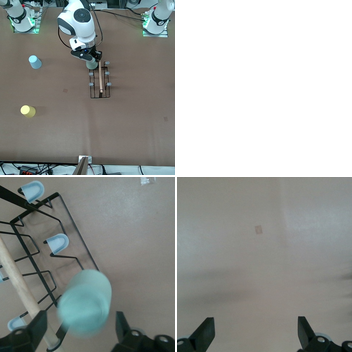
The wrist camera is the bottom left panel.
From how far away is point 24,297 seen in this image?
173 mm

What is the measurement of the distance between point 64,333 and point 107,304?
9.2 cm

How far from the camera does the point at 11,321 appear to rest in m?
0.216

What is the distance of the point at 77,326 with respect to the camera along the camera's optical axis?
165 millimetres

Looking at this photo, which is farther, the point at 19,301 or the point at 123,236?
the point at 19,301

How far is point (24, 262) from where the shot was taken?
0.345 meters

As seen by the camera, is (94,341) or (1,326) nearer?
(94,341)

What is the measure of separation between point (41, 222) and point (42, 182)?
0.085 meters

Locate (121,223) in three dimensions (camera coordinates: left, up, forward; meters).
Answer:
(-0.072, 0.088, 0.298)

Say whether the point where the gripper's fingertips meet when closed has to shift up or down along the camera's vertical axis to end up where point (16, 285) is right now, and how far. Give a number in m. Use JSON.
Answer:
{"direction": "up", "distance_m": 0.035}

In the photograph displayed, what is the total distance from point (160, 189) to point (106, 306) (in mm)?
261

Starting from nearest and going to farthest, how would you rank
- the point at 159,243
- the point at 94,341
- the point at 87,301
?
the point at 87,301 < the point at 159,243 < the point at 94,341

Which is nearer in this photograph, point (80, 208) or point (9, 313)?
point (80, 208)

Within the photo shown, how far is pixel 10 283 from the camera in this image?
0.360m

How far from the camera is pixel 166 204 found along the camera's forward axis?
27.9 centimetres

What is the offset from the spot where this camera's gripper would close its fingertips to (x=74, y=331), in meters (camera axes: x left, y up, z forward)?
(0.009, -0.019, 0.002)

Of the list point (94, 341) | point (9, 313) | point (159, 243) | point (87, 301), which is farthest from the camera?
point (9, 313)

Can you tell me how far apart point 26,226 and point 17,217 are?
2.6 cm

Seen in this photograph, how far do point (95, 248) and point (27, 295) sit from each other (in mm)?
183

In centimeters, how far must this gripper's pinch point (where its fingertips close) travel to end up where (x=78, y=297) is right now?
2.2

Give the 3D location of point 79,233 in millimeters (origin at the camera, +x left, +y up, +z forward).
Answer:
(16, 68, 315)

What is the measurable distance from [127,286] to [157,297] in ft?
0.235

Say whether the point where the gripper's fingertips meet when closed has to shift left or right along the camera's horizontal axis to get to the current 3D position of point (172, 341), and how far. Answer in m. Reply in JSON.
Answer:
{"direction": "right", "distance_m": 0.066}

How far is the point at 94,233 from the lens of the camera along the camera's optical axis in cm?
31.0

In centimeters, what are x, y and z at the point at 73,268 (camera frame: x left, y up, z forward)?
(3.1, -0.9, 32.9)

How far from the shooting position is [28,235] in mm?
333

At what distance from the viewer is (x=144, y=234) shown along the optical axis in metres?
0.294
